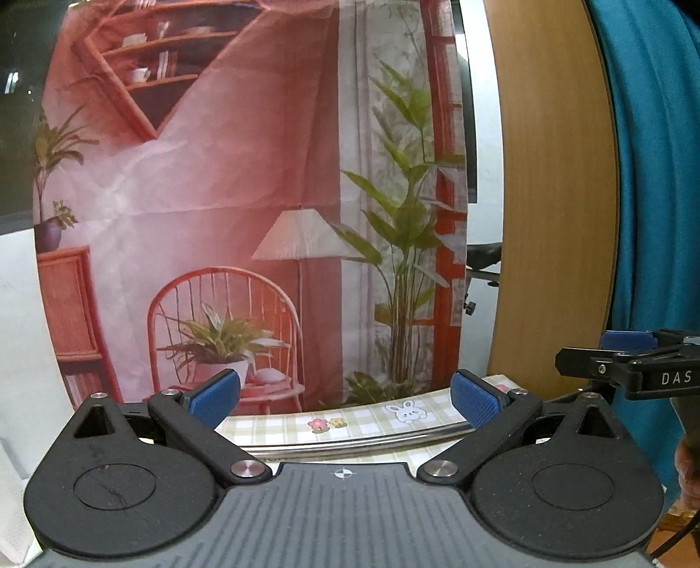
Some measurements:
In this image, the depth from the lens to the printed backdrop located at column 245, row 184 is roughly 28 inches.
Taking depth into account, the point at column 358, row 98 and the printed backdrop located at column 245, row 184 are 14 inches apart.
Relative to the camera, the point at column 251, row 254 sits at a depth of 30 inches.
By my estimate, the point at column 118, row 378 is 28 inches from the camera.
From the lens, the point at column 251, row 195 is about 28 inches away.
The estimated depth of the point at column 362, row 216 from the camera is 32 inches.
